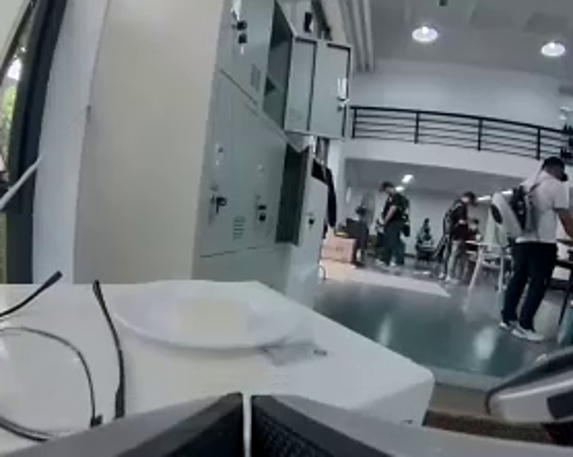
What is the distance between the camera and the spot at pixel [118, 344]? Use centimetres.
16.3 centimetres
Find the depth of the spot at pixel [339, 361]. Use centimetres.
19.8 centimetres
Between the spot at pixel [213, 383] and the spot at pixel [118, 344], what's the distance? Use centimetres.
6.7 centimetres
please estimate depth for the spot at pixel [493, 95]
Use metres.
5.317 metres
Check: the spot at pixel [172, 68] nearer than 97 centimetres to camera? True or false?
true
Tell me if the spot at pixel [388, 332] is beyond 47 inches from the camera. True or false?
true
